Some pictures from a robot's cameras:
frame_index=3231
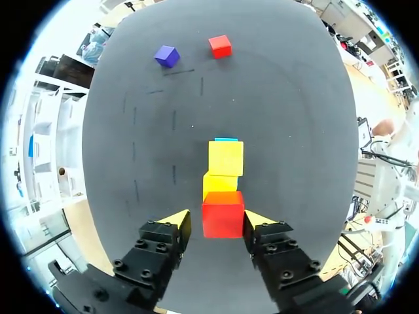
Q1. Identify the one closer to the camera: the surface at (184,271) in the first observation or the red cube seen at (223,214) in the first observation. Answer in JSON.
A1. {"estimate": "red cube seen at (223,214) in the first observation"}

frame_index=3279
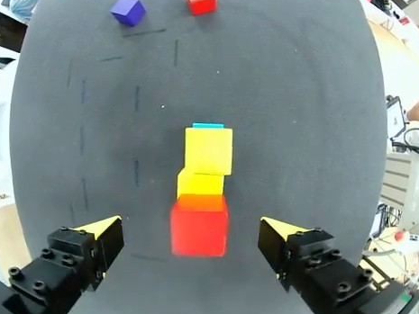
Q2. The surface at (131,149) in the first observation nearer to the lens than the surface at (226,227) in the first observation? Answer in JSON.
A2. {"estimate": false}

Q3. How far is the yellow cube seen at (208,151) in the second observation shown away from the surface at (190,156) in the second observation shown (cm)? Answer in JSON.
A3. {"estimate_cm": 1.2}

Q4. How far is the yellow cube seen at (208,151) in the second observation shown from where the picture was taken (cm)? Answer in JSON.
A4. {"estimate_cm": 12.3}

